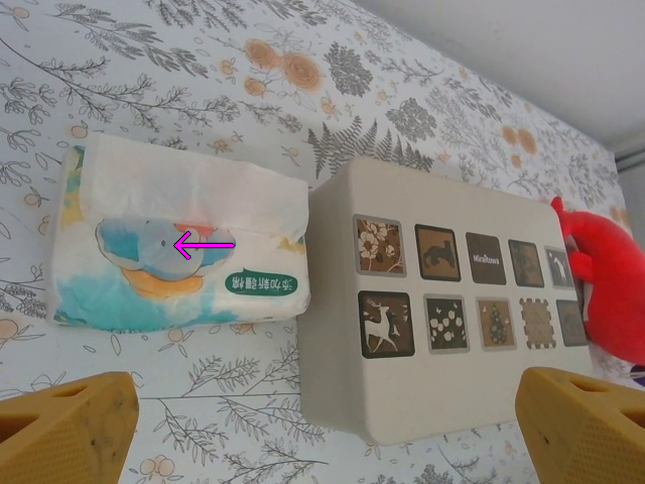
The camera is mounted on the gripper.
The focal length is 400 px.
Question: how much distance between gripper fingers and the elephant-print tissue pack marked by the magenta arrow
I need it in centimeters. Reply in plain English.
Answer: The gap from the gripper tips to the elephant-print tissue pack marked by the magenta arrow is around 14.9 cm.

